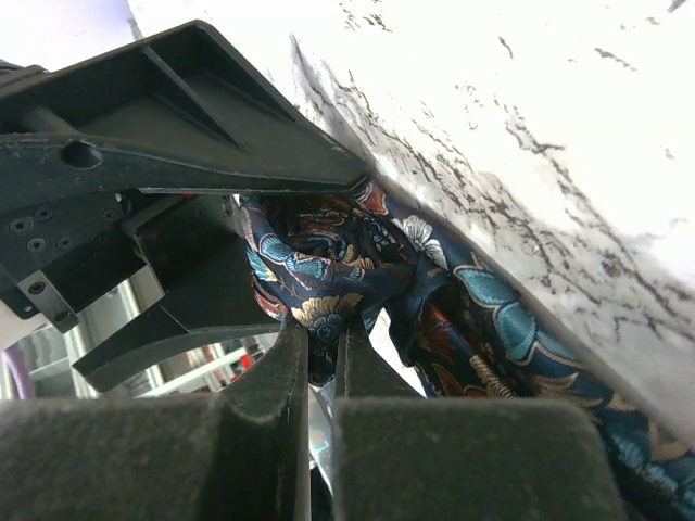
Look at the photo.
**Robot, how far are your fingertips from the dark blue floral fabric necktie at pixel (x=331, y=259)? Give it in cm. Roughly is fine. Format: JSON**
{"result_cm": 3}

